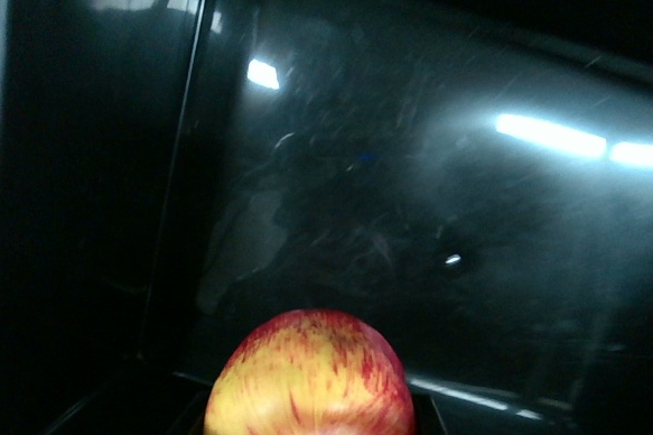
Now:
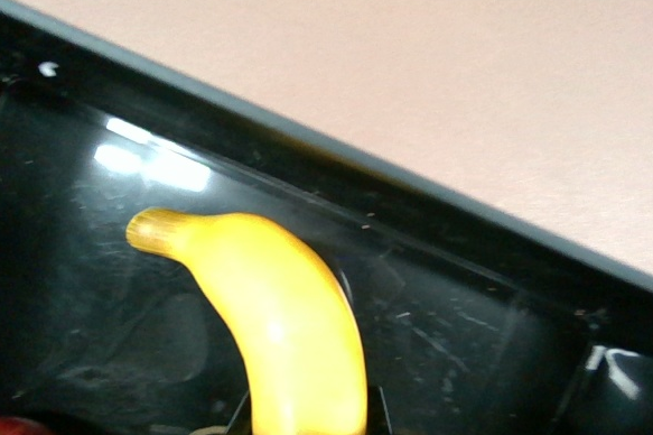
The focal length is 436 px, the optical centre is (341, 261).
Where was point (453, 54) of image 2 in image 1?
out of view
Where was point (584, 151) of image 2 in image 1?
out of view
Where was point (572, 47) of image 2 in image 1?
out of view
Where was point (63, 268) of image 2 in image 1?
[304, 154]
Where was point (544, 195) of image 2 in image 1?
out of view
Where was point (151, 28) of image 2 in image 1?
out of view
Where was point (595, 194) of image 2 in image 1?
out of view
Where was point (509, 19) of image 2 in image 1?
out of view
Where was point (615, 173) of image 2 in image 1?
out of view
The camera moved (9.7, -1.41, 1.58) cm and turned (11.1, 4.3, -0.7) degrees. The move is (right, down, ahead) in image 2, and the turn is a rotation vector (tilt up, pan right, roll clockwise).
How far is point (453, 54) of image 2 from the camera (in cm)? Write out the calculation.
Same point in image 1: out of view, so can't triangulate
Depth by eye ≈ 19.4 cm
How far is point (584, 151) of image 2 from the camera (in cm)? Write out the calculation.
Same point in image 1: out of view, so can't triangulate
Depth by eye ≈ 19.6 cm
